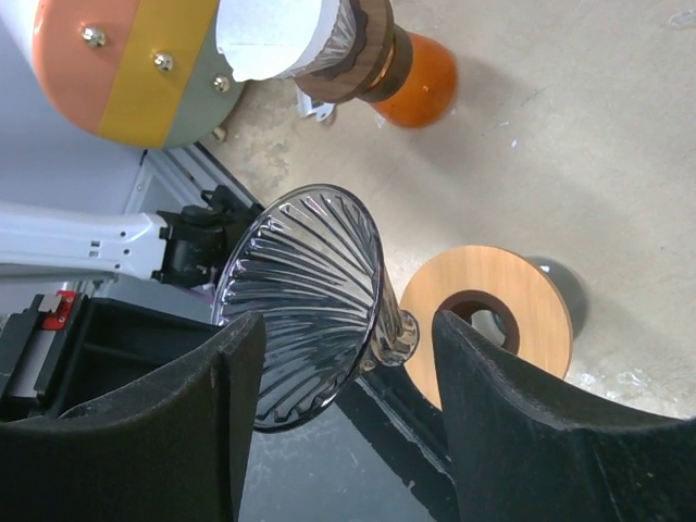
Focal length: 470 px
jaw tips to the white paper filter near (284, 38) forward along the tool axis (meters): 0.227
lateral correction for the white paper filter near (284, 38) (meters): left: 0.043
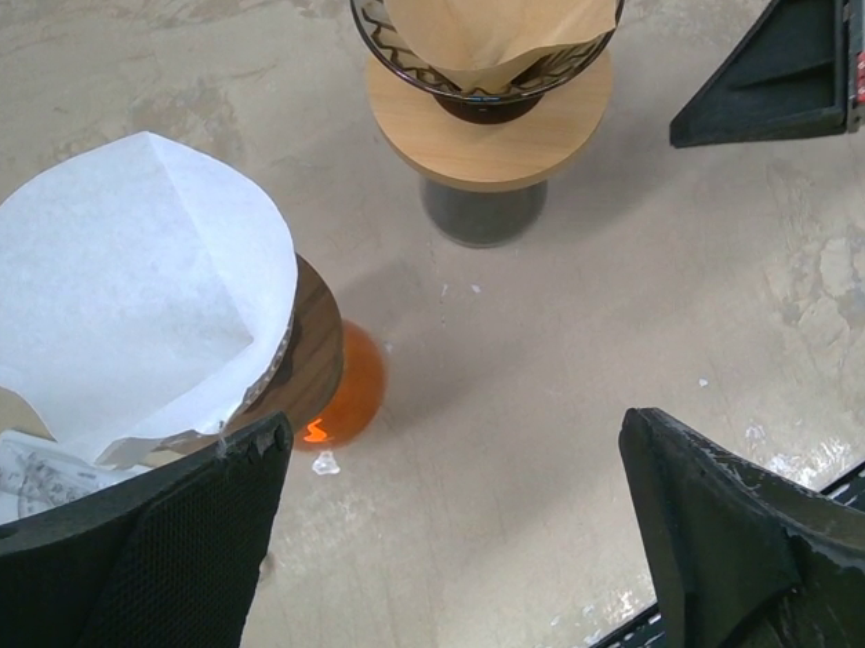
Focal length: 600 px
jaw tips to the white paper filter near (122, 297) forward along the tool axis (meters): 0.071
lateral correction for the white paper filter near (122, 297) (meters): left: 0.130
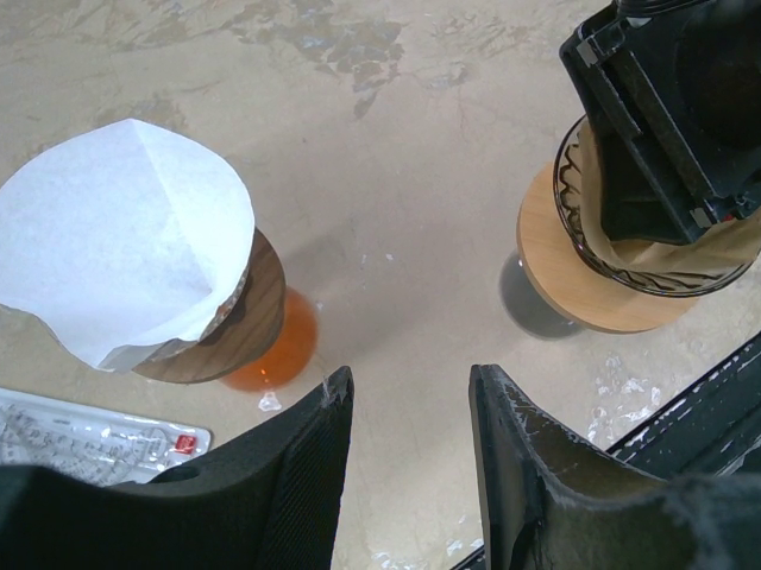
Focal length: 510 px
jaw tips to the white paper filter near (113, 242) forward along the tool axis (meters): 0.086
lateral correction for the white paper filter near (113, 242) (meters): left: 0.142
